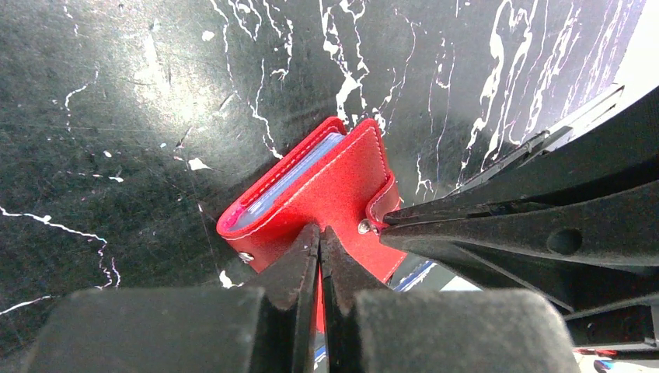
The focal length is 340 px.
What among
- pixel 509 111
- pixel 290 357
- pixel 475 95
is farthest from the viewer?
pixel 509 111

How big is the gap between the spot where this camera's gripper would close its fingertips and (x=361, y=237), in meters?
0.032

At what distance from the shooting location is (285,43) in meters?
0.123

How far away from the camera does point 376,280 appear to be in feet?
0.279

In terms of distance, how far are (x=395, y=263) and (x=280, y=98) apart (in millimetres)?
127

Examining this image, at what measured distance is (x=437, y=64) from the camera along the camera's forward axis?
0.617ft

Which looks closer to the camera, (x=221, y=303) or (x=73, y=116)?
(x=221, y=303)

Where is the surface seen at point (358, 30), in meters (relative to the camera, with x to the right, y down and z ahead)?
(0.015, -0.068, 0.143)

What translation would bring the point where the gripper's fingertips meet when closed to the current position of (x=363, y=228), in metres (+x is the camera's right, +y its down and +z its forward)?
(0.022, 0.002, 0.019)

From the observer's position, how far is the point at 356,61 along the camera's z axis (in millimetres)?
149

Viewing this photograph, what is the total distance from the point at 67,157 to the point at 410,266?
244 millimetres

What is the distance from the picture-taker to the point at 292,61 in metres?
0.128

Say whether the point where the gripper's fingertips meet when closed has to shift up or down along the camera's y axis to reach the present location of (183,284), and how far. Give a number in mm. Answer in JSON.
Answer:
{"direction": "down", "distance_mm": 21}

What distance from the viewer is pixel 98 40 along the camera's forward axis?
0.087 m

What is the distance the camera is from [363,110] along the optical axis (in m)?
0.164

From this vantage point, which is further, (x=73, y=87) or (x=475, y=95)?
(x=475, y=95)

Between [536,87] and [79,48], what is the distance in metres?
0.334

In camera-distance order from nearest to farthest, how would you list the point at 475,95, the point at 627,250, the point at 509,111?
the point at 627,250, the point at 475,95, the point at 509,111

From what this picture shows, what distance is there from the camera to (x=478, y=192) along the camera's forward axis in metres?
0.129

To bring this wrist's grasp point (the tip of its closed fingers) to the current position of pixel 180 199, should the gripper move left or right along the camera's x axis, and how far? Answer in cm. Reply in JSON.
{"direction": "left", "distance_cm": 4.9}

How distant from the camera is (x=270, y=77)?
0.125m

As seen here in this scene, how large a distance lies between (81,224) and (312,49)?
100 mm

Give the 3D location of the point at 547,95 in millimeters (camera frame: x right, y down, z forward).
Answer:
(218, -92, 323)

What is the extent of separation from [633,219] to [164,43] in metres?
0.136

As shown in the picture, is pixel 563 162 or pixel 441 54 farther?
pixel 441 54

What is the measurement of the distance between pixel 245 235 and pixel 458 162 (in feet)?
0.622

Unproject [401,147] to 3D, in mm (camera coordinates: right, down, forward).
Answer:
(46, -25, 197)
